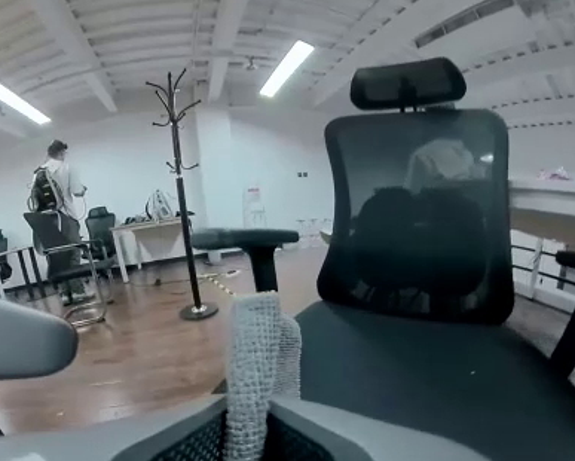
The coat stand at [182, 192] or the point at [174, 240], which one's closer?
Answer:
The nearer one is the coat stand at [182, 192].
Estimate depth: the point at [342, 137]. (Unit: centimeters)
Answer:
Looks like 69.1 cm.
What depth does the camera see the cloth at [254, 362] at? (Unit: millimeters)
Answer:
The cloth at [254, 362] sits about 77 mm away.
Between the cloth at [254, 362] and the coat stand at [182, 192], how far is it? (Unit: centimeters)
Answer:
154.8 cm or so.
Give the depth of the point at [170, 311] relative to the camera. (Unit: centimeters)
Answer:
It's 151.1 cm away.
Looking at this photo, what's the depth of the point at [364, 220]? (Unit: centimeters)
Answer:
Approximately 57.8 cm.
